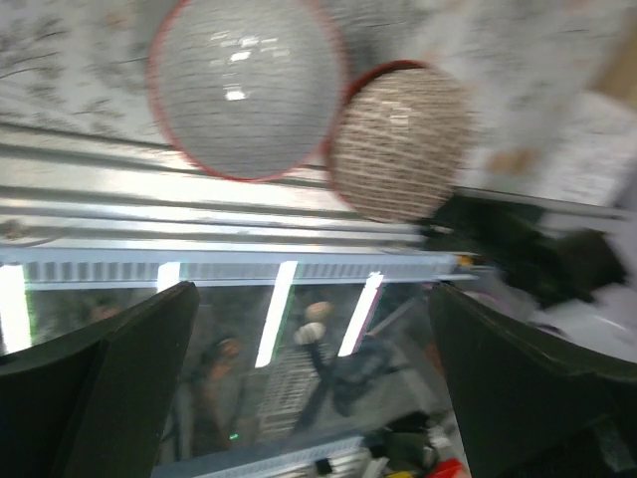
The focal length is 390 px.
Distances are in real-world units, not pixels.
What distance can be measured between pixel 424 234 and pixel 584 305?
171 mm

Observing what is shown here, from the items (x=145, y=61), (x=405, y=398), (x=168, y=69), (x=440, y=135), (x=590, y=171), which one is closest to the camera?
(x=168, y=69)

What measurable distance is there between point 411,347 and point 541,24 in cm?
42.9

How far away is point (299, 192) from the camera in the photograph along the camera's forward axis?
35.9 cm

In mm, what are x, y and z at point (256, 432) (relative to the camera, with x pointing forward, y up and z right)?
(540, -264, -90)

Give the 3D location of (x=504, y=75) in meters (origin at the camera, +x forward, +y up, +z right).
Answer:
(0.381, 0.169, 0.183)

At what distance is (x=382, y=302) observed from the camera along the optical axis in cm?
49.5

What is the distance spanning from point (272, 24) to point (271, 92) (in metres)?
0.042

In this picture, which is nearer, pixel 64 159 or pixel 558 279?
pixel 64 159

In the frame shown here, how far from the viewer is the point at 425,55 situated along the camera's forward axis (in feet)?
1.103

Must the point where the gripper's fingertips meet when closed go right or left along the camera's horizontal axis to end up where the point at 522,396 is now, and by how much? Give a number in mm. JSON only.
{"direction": "right", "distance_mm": 48}

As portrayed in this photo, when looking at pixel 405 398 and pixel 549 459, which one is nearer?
pixel 549 459

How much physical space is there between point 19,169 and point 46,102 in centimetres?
5.2

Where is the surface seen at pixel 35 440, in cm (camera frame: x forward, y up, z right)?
(6.7, -3.4, -5.0)

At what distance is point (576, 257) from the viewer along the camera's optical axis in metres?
0.365

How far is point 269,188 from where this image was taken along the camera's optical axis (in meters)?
0.345

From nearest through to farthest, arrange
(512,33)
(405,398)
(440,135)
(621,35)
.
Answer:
(440,135)
(512,33)
(621,35)
(405,398)

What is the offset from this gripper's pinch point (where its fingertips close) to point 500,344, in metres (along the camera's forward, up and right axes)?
(-0.055, -0.006, 0.048)

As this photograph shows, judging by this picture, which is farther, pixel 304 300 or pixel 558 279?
pixel 304 300

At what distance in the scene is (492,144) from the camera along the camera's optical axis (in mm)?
425

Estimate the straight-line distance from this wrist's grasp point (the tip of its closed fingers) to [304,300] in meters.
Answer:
0.291

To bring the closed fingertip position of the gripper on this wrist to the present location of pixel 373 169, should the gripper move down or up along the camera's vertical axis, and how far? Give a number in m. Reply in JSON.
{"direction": "up", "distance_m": 0.075}

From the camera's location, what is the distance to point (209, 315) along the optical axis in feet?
1.292

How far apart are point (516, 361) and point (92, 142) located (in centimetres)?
29.2

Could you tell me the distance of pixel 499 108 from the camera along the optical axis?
401 mm

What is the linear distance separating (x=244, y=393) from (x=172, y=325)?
0.393 metres

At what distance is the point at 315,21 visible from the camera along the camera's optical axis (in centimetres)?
22.9
